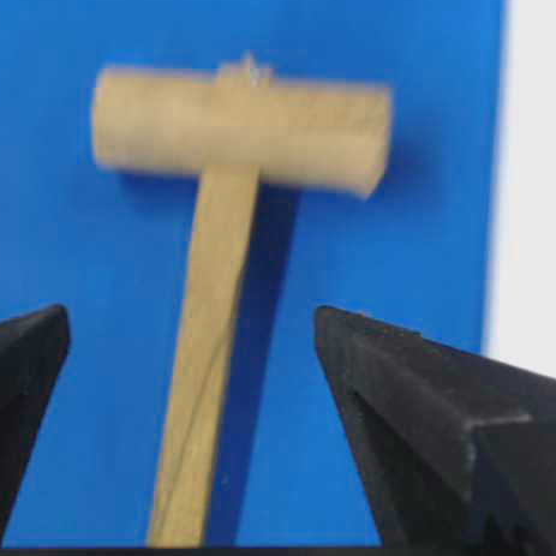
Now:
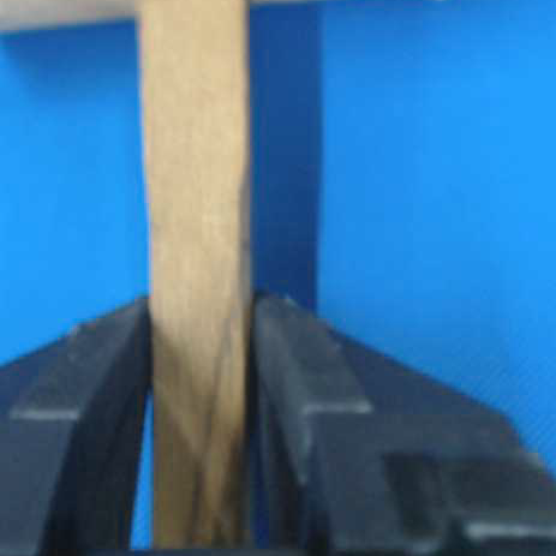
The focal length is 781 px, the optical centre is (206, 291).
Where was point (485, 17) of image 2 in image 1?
[386, 213]
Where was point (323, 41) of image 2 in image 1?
[298, 211]
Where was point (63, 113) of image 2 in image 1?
[150, 225]
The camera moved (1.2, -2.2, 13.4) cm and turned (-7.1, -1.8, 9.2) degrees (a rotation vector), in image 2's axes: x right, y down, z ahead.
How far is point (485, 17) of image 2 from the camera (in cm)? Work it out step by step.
In image 1: (386, 213)
Lens distortion: small
Without the rotation = (386, 213) rotated by (7.1, 1.8, -9.2) degrees = (393, 82)
Disparity in x = 393 - 485 = -92 px
Pixels from centre = 393 - 206 = 187 px
Depth = (focal length · move right - pixels from centre · move ahead) / disparity = (781 · 1.2 - 187 · 13.4) / (-92) = (937.2 - 2505.8) / (-92) = -1568.6 / (-92) = 17.1 cm
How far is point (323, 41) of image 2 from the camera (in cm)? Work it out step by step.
In image 1: (298, 211)
Lens distortion: small
Without the rotation = (298, 211) rotated by (7.1, 1.8, -9.2) degrees = (303, 95)
Disparity in y = 95 - 41 = 54 px
Pixels from centre = 95 - 291 = -196 px
Depth = (focal length · move down - pixels from centre · move ahead) / disparity = (781 · (-2.2) - (-196) · 13.4) / 54 = (-1718.2 - (-2626.4)) / 54 = 908.2 / 54 = 16.8 cm
